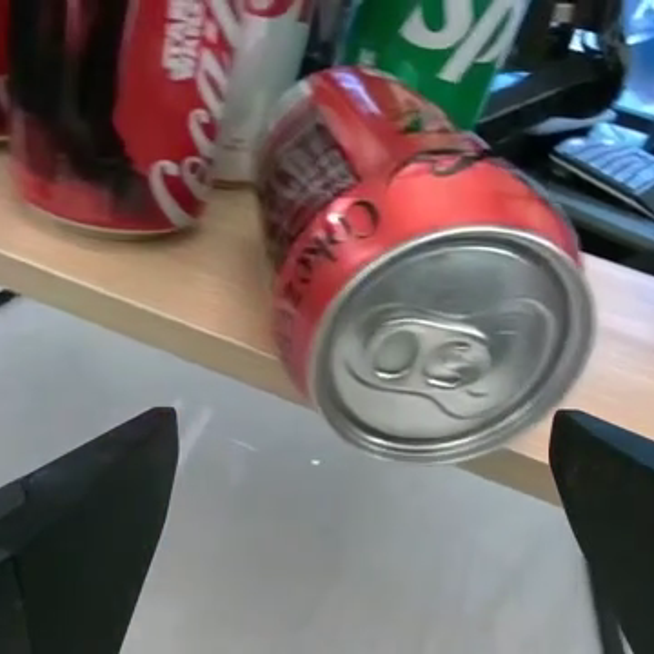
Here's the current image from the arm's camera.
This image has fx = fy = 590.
lateral gap to the red cola can located at (x=435, y=306):
17mm to the right.
hand-frame displacement to the silver Diet Coke can located at (x=247, y=102):
28mm to the left, 62mm up, 150mm forward.
left or right the green can located at (x=438, y=42):
Right.
